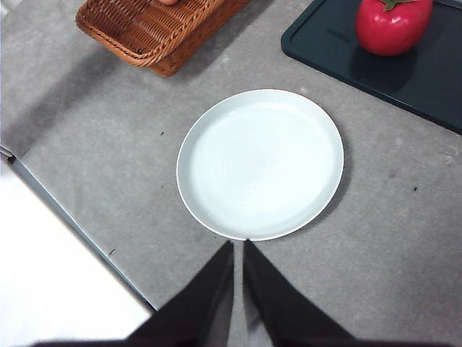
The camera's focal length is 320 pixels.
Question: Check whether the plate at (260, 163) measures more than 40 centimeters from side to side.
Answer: Nope

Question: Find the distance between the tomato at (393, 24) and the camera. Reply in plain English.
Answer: Roughly 34.0 centimeters.

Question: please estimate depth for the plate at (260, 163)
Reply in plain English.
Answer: 37.2 centimeters, roughly.

